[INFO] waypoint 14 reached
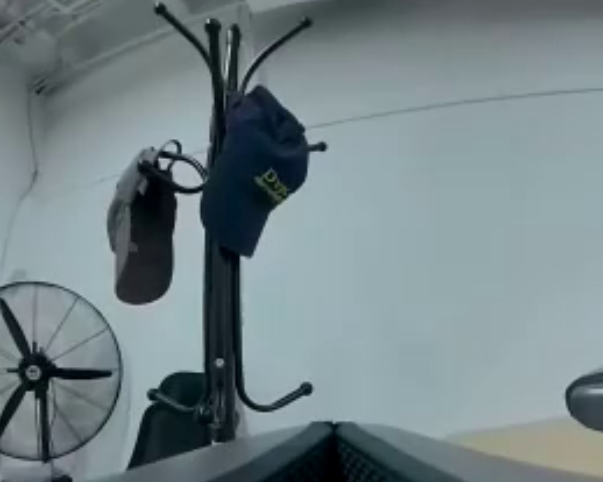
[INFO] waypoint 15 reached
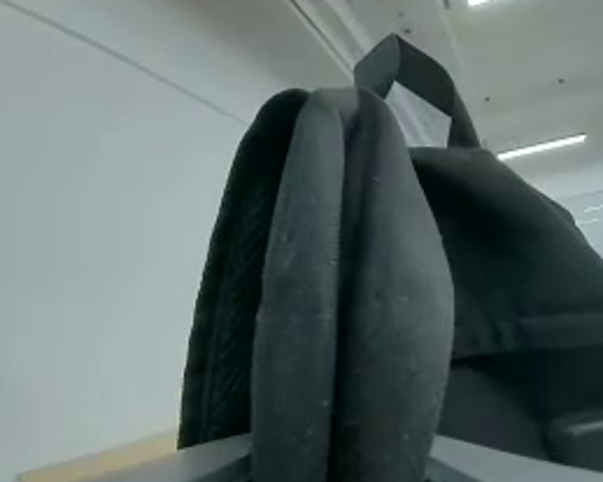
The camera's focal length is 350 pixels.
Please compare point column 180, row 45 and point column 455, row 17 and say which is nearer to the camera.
Point column 180, row 45

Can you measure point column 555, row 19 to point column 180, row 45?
3.19 meters

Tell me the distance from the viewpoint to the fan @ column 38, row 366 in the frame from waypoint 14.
1.23 meters

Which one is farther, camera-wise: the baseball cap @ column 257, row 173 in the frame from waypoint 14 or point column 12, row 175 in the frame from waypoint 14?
Point column 12, row 175 in the frame from waypoint 14

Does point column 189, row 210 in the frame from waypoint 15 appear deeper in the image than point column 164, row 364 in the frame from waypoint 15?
Yep

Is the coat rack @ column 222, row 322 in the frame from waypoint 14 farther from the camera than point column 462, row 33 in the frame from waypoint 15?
Nope

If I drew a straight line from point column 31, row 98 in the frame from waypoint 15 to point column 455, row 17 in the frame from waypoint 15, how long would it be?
3.19 meters

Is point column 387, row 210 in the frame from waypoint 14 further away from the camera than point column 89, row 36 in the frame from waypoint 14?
Nope

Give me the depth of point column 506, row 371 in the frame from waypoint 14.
1.09 meters

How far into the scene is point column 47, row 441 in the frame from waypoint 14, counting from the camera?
1.22 meters

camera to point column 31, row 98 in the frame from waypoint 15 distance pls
0.89 meters

